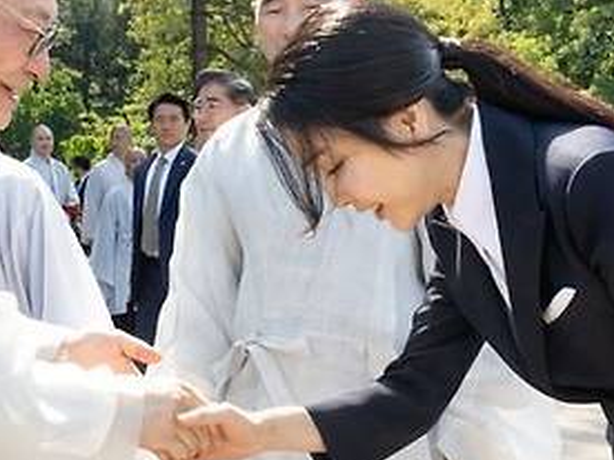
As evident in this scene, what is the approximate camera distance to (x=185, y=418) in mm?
1995

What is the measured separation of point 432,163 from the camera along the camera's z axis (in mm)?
2050

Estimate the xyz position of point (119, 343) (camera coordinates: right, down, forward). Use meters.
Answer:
(-0.35, 0.21, 2.38)

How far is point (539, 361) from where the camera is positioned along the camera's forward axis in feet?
6.40

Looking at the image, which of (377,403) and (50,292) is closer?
(377,403)

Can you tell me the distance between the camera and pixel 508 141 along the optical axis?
1947mm

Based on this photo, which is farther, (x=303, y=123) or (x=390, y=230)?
(x=390, y=230)

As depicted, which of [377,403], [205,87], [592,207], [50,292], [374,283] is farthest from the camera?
[205,87]

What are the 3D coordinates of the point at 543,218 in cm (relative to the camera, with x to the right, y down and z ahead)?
(33, -2, 186)

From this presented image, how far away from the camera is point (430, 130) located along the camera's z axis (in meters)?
2.04

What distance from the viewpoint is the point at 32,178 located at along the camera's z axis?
370cm

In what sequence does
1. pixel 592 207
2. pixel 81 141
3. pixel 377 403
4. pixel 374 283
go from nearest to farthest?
pixel 592 207 < pixel 377 403 < pixel 374 283 < pixel 81 141

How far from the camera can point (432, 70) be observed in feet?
6.68

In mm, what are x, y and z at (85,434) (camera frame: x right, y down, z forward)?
(-296, 274, 1726)

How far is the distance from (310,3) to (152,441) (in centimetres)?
172

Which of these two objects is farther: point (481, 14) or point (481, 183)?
point (481, 14)

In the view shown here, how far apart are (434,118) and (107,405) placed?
68 centimetres

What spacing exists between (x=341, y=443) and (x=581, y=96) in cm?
83

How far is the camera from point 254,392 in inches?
122

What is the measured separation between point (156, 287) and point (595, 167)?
18.8 ft

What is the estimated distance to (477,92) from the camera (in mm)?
2077

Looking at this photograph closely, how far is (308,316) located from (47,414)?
55.8 inches
